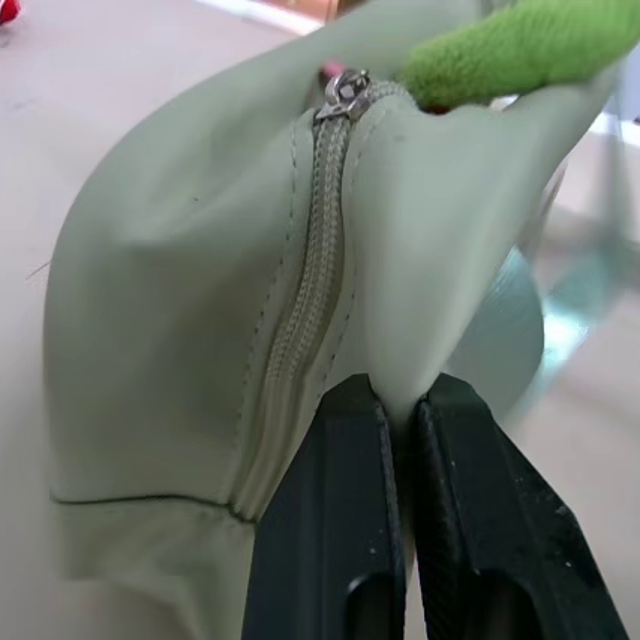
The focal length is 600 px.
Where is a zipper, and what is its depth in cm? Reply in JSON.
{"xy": [352, 93], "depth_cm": 10.7}
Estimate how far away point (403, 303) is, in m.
0.086
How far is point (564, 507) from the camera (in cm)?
6.5
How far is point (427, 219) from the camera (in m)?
0.091
